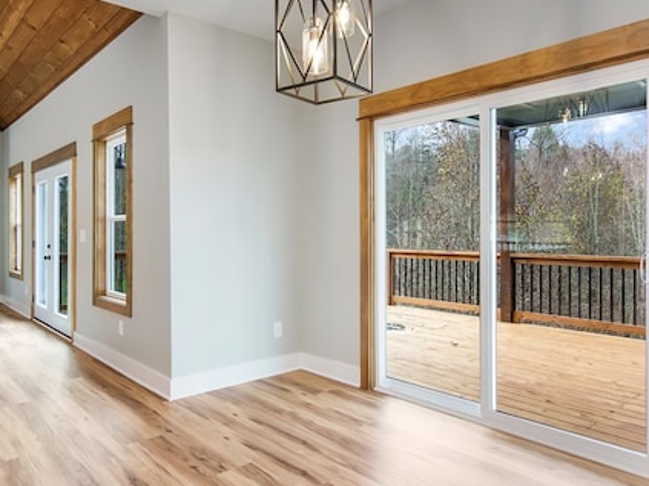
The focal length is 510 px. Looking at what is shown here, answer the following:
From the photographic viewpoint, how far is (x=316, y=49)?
170 centimetres

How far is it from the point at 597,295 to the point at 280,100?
2.68m

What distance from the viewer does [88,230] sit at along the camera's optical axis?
4.76 metres

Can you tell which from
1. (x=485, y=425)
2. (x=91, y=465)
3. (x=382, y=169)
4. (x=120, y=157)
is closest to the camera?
(x=91, y=465)

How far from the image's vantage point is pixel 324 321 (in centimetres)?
413

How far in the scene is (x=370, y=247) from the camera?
3.76m

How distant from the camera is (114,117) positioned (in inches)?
167

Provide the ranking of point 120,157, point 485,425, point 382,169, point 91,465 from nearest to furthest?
point 91,465 → point 485,425 → point 382,169 → point 120,157

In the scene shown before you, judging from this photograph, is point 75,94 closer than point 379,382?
No

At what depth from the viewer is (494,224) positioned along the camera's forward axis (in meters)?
3.13

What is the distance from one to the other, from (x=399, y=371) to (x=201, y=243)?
174 centimetres

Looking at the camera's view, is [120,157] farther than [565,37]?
Yes

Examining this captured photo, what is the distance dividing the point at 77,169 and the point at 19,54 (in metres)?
1.57

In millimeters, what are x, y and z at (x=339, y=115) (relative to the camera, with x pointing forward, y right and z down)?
(3954, 111, -991)

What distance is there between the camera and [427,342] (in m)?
3.90

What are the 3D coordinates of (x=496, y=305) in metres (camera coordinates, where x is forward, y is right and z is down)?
(3.14, 1.02, 0.38)

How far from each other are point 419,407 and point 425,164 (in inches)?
64.1

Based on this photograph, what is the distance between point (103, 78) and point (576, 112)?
12.5ft

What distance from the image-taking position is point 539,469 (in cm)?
258

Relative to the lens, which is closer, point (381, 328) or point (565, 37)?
point (565, 37)

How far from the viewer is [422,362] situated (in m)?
3.94

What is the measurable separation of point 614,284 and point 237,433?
2.21 meters

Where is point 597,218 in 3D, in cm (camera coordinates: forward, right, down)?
(278, 143, -13)
